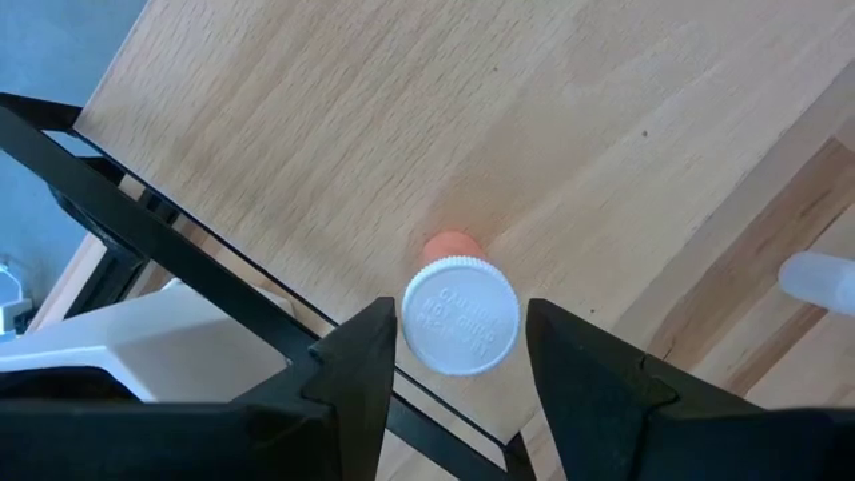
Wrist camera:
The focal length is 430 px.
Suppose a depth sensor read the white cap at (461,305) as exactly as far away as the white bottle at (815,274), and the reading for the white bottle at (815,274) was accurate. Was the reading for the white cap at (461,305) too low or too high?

too high

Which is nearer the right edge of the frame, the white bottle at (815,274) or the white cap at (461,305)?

the white bottle

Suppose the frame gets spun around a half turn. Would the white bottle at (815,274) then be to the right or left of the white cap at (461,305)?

left

